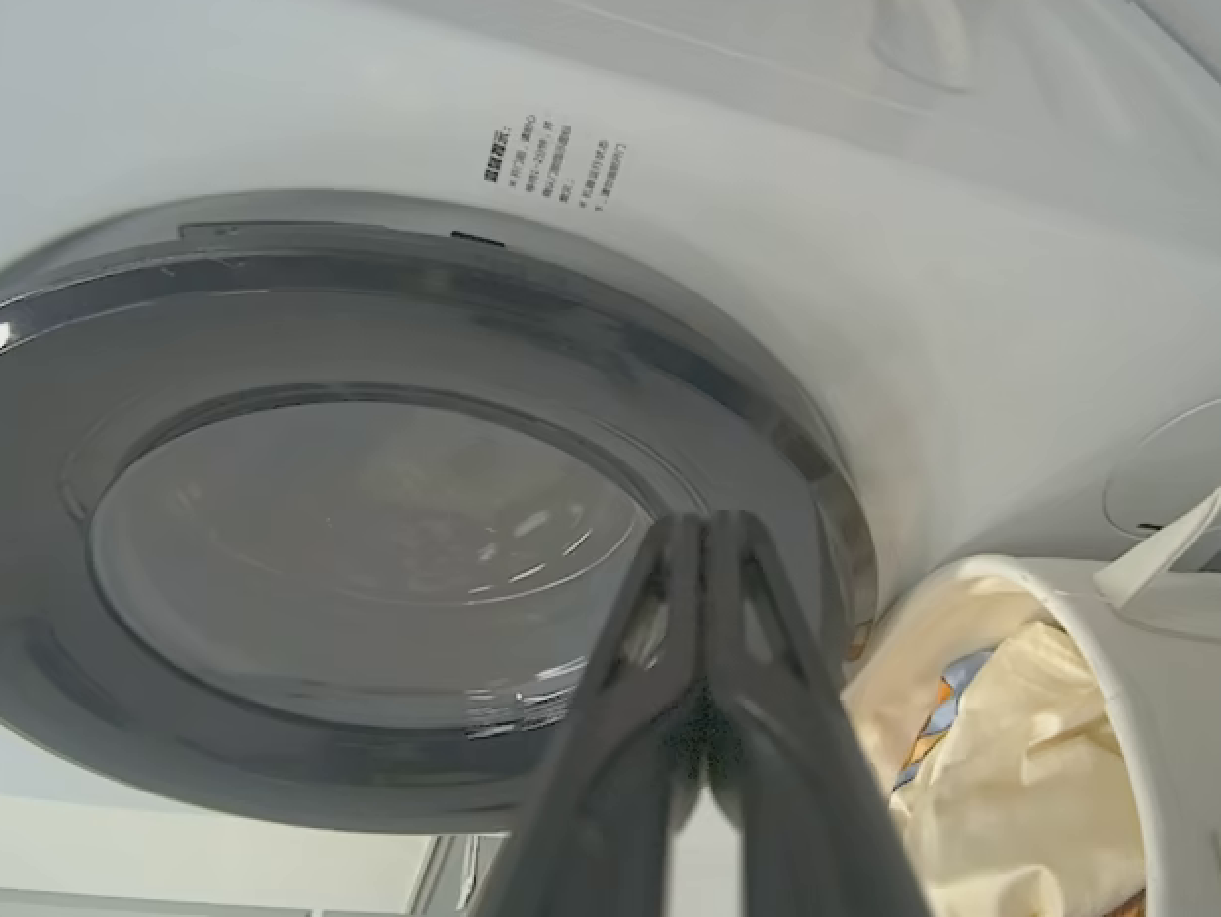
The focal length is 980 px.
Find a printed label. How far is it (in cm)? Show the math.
Position in the image: (550, 159)
Edge pixels: (490, 138), (618, 176)
Apparent size = sqrt((618 - 490)^2 + (176 - 138)^2) = 134 px
True size: about 4.9 cm
Depth = focal length * true size / apparent size = 980 * 4.9 / 134 = 35.8 cm
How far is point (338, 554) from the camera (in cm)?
52.0
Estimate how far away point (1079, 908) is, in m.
0.406
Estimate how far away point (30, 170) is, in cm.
34.5
